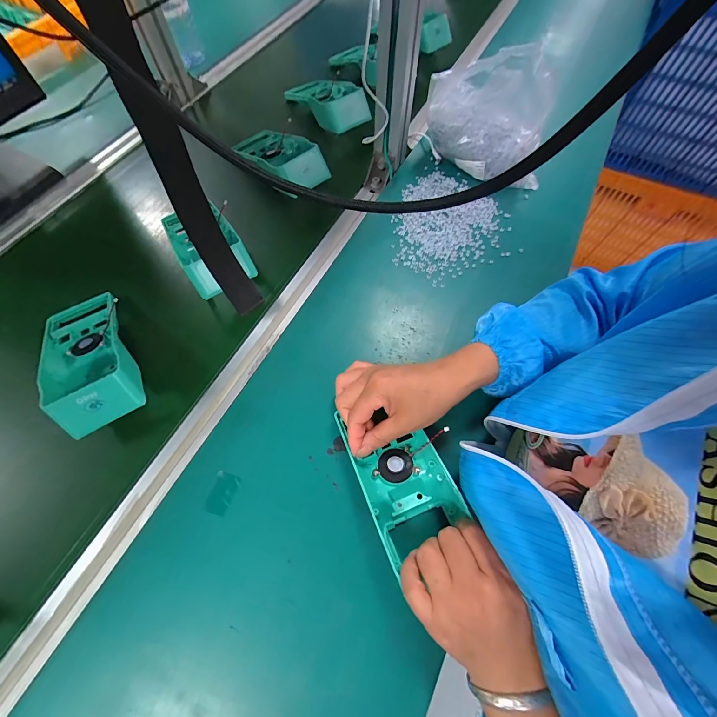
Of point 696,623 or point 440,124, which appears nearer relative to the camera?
point 696,623

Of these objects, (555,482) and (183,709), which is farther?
(183,709)

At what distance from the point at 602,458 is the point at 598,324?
0.155 meters

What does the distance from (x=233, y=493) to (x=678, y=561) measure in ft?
1.127

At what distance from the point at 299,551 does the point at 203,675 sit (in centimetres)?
11.7

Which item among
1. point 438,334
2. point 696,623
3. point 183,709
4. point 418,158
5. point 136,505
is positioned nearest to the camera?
point 696,623

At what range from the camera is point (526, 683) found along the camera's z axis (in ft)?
0.763

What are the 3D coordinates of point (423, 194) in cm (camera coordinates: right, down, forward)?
(10.3, -25.9, 51.8)

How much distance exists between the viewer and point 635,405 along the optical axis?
0.704ft

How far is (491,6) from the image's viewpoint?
95.7 centimetres

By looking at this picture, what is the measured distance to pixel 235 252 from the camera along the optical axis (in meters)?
0.425

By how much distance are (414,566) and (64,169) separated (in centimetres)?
78.0

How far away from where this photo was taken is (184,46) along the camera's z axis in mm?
673

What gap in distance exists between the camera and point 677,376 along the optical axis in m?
0.203

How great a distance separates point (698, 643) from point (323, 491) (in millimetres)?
270

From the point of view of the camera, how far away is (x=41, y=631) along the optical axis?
293 millimetres

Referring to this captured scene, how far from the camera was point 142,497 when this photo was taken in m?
0.337

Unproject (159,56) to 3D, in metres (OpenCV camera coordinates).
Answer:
(-0.343, -0.520, 0.564)

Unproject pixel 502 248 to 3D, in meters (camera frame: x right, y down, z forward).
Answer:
(0.211, -0.160, 0.480)

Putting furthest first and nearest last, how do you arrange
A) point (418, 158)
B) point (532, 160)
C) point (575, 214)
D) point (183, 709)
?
1. point (418, 158)
2. point (575, 214)
3. point (183, 709)
4. point (532, 160)

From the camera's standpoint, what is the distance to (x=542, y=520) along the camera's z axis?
0.218 metres

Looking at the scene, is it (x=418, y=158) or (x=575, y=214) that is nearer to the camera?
(x=575, y=214)

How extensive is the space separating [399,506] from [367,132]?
1.967 ft
